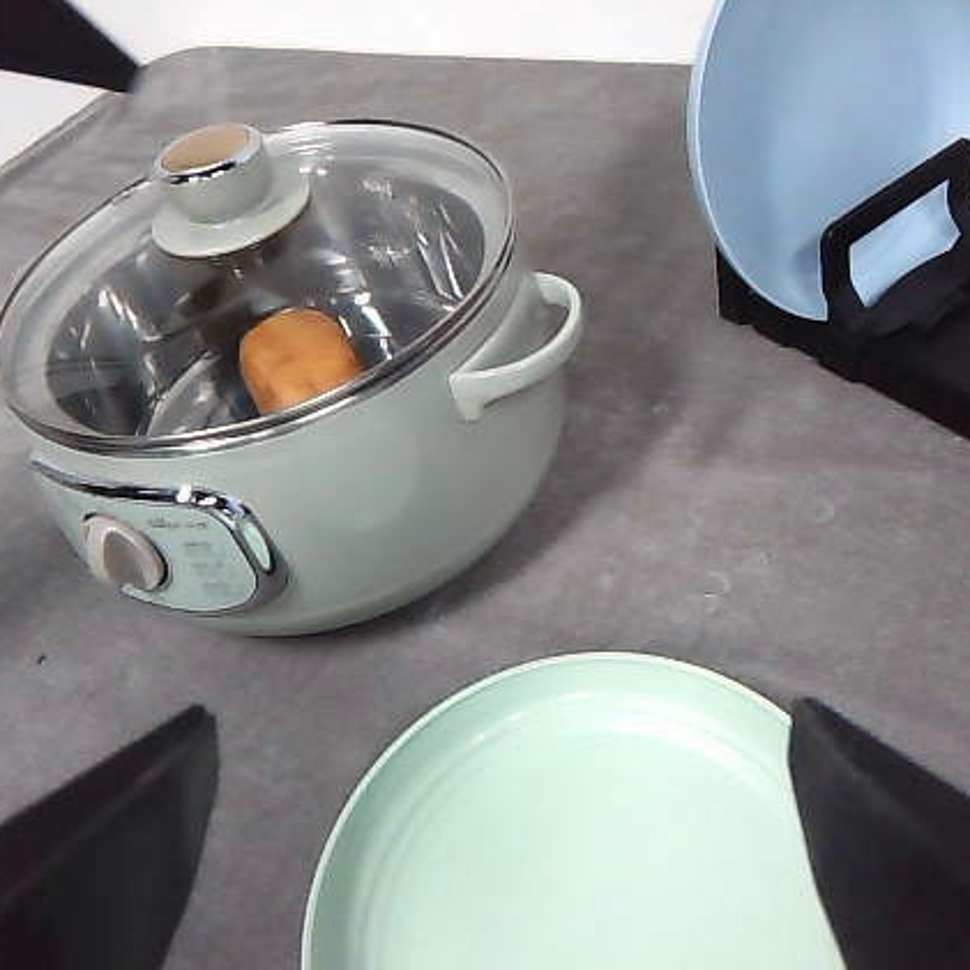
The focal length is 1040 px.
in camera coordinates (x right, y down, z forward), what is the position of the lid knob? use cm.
(-11.2, -12.1, 42.8)

